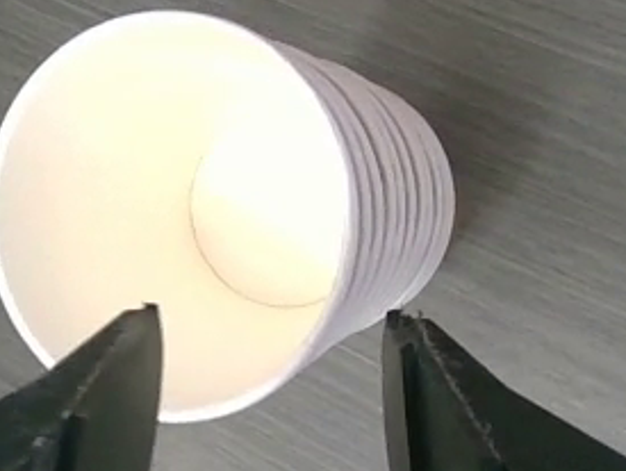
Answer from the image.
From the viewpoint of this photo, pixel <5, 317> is 471 millimetres away.
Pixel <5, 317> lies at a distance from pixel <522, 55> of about 294 millimetres.
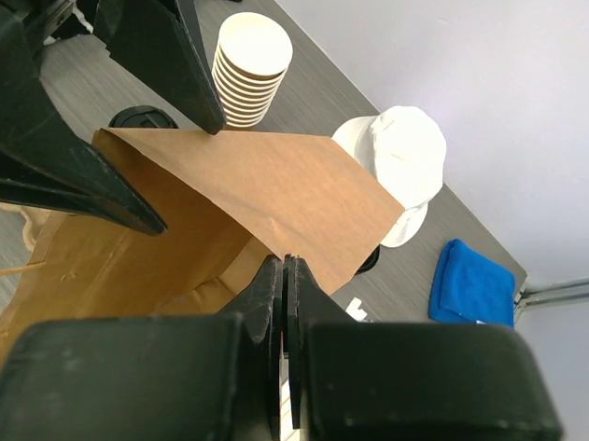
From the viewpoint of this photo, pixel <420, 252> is 665 millimetres away.
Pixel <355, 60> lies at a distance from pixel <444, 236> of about 386 millimetres.
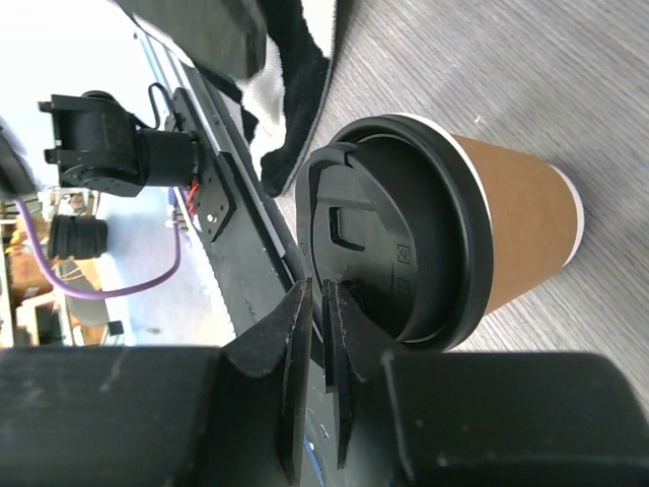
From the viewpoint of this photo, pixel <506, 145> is 204 millimetres away.
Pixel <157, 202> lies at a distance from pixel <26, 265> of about 3600 millimetres.
